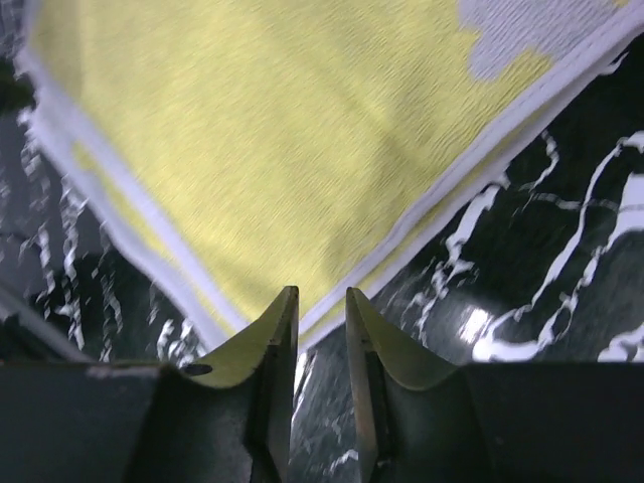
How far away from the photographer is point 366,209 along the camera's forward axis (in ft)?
0.543

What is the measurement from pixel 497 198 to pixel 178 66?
16.2 centimetres

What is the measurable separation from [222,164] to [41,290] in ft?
0.825

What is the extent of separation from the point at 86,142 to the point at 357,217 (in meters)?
0.195

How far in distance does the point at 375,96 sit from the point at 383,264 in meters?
0.070

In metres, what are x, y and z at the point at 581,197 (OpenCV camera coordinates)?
(0.088, -0.017, 0.135)

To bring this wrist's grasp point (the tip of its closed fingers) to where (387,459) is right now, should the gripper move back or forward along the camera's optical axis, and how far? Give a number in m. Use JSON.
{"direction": "back", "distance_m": 0.082}

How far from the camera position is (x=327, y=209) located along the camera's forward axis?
0.573ft

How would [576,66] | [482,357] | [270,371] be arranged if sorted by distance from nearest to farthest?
[270,371], [576,66], [482,357]

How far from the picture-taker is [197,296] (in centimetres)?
23.9

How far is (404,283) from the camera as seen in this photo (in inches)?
6.87

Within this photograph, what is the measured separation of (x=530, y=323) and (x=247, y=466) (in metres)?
0.127

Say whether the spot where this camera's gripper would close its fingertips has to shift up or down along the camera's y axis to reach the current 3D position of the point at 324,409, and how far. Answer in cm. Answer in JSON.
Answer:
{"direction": "down", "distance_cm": 7.0}

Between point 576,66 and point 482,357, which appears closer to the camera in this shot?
point 576,66

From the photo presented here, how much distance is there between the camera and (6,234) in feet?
1.112

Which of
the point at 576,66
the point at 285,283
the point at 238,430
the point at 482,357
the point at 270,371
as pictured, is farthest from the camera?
the point at 285,283

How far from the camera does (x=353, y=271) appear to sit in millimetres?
177

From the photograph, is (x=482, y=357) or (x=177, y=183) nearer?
(x=482, y=357)

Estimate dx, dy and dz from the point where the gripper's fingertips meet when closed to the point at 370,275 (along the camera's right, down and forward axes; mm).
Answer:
(22, -6, 28)

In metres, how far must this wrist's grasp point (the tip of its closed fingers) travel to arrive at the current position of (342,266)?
0.032

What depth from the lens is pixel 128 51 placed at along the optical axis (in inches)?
8.32

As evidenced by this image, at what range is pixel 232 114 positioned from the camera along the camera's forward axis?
0.185 m

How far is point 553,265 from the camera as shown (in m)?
0.144

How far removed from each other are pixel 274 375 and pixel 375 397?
0.081 ft

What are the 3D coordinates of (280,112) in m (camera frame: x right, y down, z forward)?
(-0.020, -0.059, 0.173)

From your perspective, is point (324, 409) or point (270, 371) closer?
point (270, 371)

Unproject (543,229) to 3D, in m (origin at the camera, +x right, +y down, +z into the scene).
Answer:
(0.080, -0.006, 0.143)
